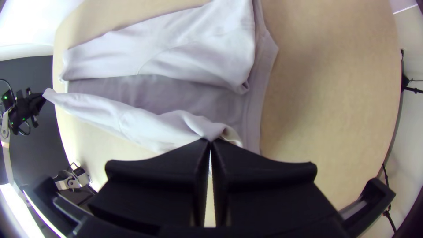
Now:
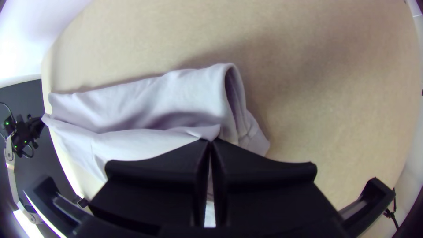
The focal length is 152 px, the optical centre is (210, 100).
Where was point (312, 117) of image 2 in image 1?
[305, 35]
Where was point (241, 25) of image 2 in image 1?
out of view
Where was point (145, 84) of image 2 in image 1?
[192, 9]
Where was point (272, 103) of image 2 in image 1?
[278, 23]
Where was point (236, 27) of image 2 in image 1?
out of view
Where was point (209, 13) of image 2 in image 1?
out of view
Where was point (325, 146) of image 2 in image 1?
[319, 59]
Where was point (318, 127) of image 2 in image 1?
[311, 43]
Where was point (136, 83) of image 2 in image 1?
[184, 10]
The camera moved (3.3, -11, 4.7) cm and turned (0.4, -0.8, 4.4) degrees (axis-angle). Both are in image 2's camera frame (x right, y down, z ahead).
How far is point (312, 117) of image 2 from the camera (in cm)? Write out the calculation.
Same point in image 1: (305, 35)
Lens distortion: too large to triangulate
Depth by eye ≈ 11.1 cm
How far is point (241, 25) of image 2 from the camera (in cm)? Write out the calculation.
Same point in image 1: out of view, so can't triangulate
Depth by eye ≈ 11.4 cm
